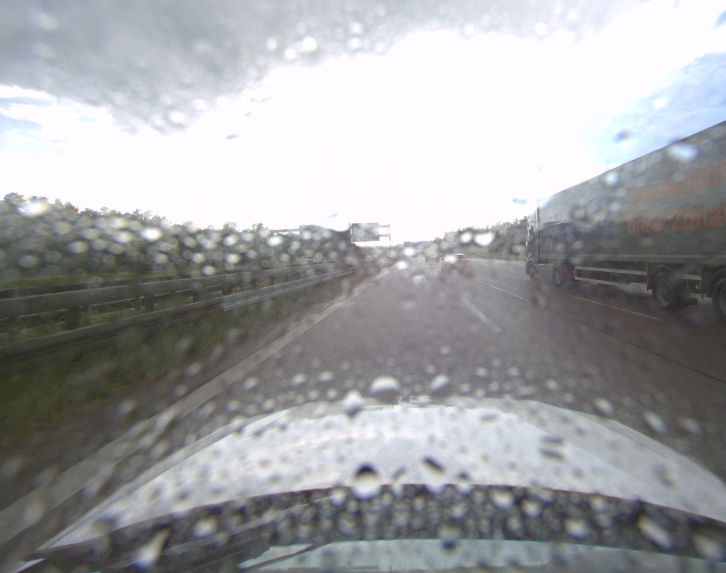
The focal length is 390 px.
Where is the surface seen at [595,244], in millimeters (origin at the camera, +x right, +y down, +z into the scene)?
(7846, -1394, 11917)

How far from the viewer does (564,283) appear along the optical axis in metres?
14.3

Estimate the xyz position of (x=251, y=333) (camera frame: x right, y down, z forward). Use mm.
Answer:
(-2097, 859, 7977)

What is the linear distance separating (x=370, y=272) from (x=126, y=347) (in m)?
24.3

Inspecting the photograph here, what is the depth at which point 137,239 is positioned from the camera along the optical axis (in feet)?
239

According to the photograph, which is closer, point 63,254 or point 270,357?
point 270,357

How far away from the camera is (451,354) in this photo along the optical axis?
572 centimetres

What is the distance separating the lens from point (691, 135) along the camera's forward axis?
23.7ft

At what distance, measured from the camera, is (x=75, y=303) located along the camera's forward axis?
5122 millimetres

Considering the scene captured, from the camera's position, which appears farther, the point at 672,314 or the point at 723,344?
the point at 672,314

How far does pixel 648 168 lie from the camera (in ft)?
29.0

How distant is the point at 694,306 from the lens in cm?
767

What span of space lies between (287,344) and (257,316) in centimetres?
268

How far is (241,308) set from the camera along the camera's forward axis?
9775mm

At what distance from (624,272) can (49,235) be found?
71705 mm

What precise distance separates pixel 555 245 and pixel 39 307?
50.9 ft

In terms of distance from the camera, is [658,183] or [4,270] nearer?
[658,183]

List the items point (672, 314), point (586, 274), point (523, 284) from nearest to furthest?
1. point (672, 314)
2. point (586, 274)
3. point (523, 284)

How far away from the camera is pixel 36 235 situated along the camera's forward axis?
2435 inches

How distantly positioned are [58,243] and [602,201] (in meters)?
69.7

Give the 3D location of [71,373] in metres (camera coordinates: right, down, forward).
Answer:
(-3.27, 0.95, 5.03)

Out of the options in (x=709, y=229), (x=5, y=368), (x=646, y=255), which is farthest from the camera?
(x=646, y=255)

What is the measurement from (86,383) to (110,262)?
75.2m
